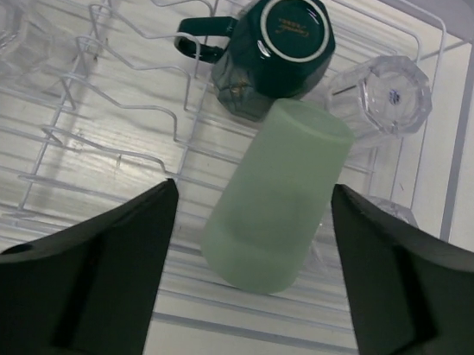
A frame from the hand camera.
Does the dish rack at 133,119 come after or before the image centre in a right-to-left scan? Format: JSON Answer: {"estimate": "after"}
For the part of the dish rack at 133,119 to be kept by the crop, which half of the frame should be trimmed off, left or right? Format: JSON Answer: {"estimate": "right"}
